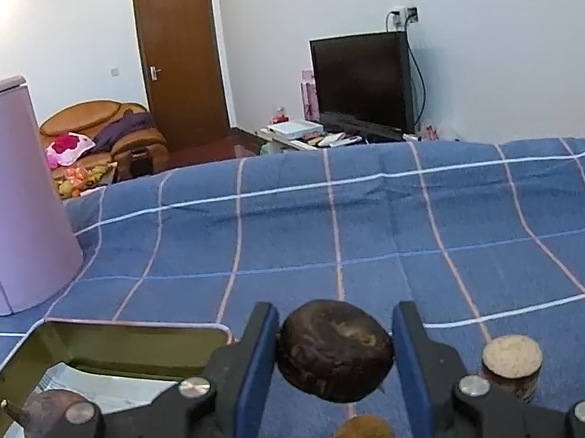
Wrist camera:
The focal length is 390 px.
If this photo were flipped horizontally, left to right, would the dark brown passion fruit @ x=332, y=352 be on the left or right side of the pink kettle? left
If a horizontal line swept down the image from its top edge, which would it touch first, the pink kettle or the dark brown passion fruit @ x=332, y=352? the pink kettle
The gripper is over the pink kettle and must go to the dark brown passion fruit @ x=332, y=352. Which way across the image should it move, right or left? right
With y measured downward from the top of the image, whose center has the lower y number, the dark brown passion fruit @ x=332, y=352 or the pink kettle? the pink kettle
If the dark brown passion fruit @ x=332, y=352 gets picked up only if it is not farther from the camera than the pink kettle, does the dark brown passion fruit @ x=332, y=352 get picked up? yes
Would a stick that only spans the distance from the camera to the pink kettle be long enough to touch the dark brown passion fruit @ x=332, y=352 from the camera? yes
